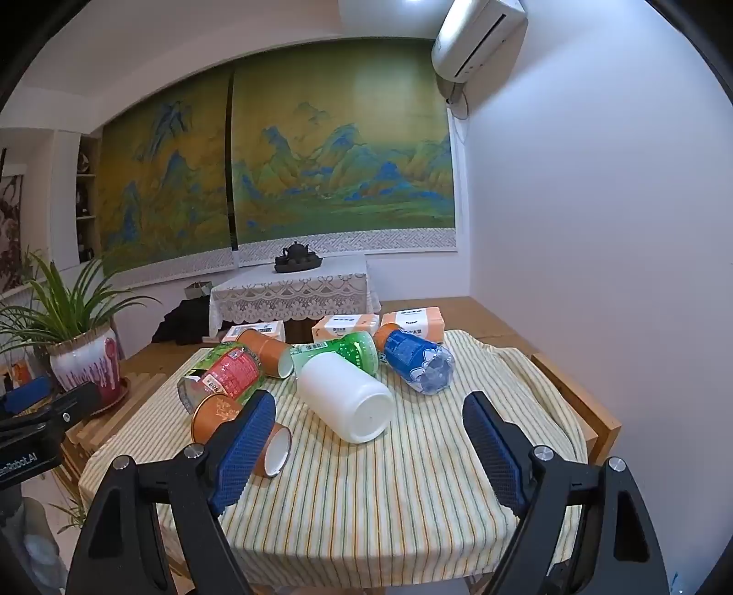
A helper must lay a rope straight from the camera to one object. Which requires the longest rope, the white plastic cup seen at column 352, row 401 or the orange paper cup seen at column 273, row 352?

the orange paper cup

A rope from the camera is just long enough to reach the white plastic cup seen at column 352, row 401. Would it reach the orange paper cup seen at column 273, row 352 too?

no

